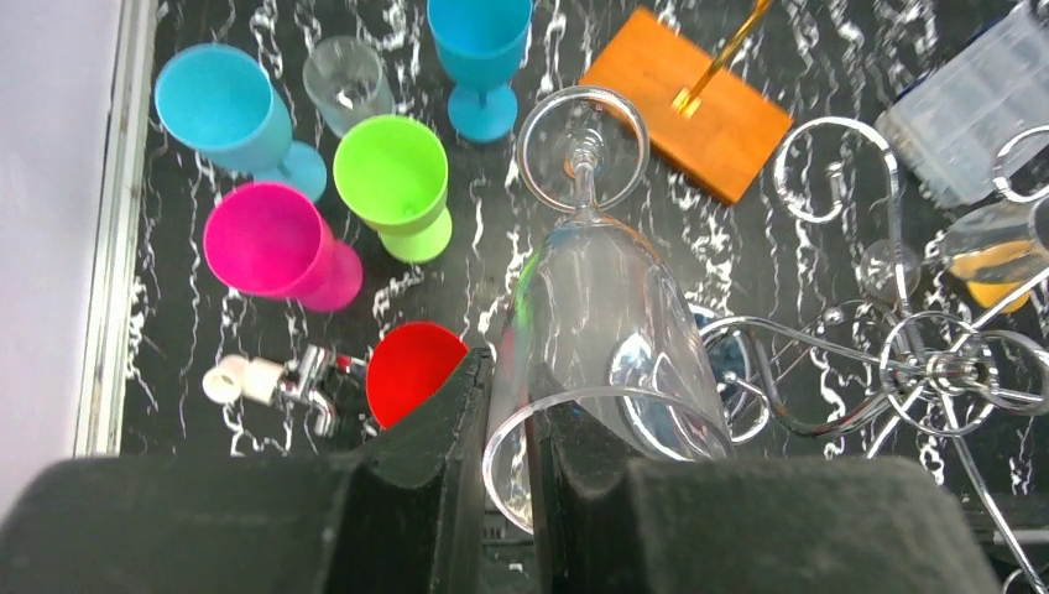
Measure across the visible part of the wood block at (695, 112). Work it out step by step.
Physical size ≈ 20.9 cm
Edges: (609, 46), (763, 164)
Size in pixels = √((763 − 609)² + (164 − 46)²) = 194 px
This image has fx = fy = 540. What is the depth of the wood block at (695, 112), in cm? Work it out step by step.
Distance = focal length × physical size ÷ size in pixels = 540 × 20.9 ÷ 194 = 58.2 cm
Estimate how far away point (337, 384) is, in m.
0.533
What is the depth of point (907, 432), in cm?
56.5
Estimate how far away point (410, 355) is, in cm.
40.6
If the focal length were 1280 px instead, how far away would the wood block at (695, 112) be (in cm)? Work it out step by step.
Distance = focal length × physical size ÷ size in pixels = 1280 × 20.9 ÷ 194 = 137.9 cm
